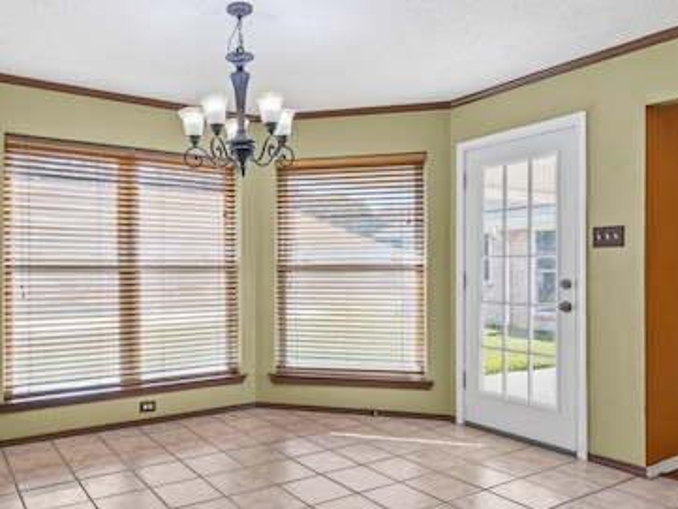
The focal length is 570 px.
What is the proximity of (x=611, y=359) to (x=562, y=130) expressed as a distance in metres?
1.44

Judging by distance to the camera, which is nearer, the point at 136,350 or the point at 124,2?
the point at 124,2

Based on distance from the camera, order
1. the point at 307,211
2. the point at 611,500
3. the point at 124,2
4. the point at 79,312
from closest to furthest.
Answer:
the point at 124,2 → the point at 611,500 → the point at 79,312 → the point at 307,211

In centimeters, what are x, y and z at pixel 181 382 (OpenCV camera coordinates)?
(-122, 98, 426)

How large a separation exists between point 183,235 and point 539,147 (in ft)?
8.47

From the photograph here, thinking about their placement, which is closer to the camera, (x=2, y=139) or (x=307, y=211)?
(x=2, y=139)

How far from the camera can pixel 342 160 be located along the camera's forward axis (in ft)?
15.4

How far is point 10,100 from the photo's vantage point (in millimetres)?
3517

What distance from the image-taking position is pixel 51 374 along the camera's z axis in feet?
12.1

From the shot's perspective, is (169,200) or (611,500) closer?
(611,500)

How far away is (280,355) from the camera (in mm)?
4739

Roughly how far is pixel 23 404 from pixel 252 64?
268 centimetres

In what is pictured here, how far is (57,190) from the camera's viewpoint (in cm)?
375

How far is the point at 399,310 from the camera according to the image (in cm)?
470

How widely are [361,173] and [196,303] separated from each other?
168 centimetres

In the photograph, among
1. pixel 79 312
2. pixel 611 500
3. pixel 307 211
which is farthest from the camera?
pixel 307 211

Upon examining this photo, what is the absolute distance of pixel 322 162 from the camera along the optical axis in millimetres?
4708

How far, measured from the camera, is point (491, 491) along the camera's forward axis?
325cm

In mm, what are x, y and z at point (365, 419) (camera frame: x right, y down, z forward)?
(178, 1284, 4525)

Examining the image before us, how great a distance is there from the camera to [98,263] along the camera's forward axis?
3905mm

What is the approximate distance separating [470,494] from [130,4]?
3.03 m

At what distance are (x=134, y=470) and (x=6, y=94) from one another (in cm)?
255

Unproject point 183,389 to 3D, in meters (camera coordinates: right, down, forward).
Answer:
(-1.21, 1.04, 4.27)
